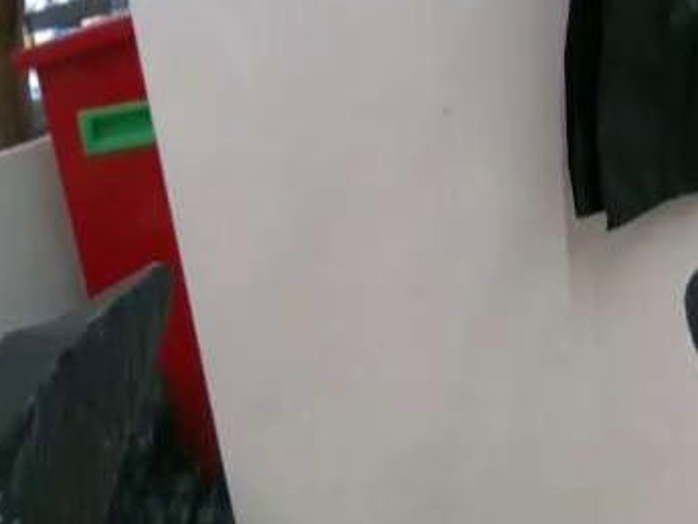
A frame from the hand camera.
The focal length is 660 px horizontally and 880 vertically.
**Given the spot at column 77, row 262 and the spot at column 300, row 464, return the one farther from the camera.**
The spot at column 77, row 262.

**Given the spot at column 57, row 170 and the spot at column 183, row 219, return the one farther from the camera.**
The spot at column 57, row 170.

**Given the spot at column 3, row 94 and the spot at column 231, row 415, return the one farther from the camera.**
The spot at column 3, row 94.

